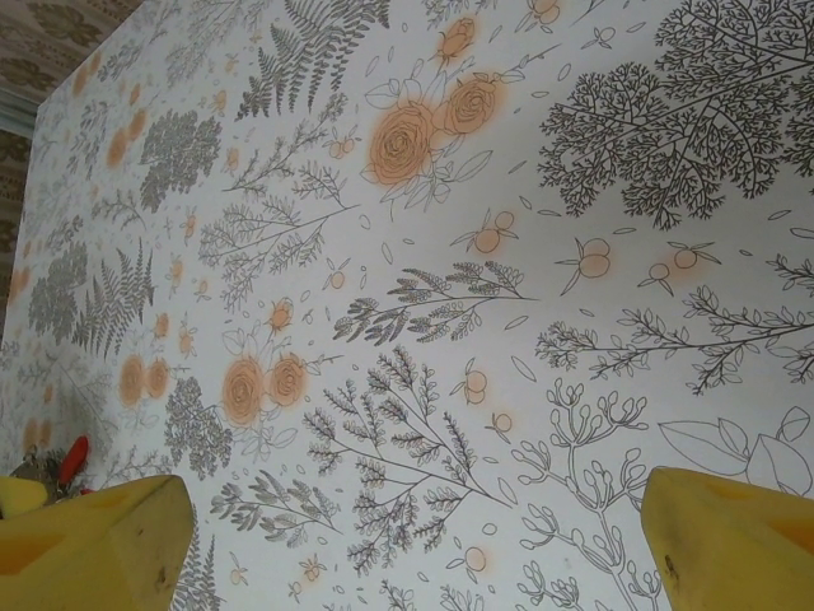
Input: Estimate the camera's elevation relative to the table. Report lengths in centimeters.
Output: 18.5 cm
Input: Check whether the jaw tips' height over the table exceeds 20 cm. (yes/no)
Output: no
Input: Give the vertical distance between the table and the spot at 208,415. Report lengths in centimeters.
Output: 0.0 cm
